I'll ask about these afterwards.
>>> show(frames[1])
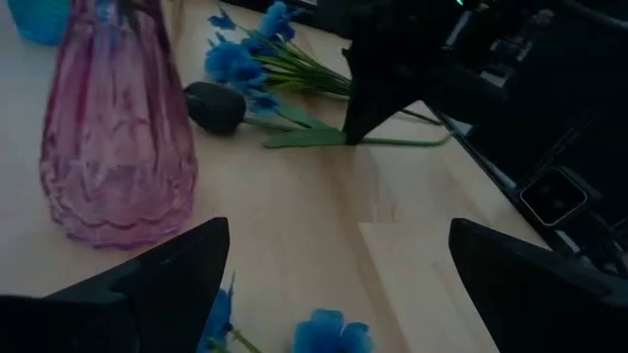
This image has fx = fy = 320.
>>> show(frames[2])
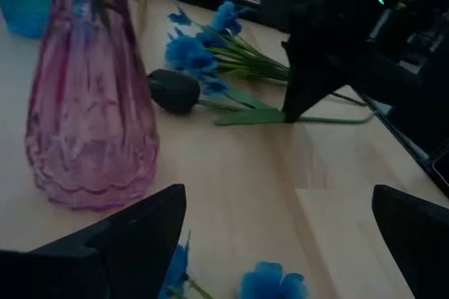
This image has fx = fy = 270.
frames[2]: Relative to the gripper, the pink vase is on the left.
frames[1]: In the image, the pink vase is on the left.
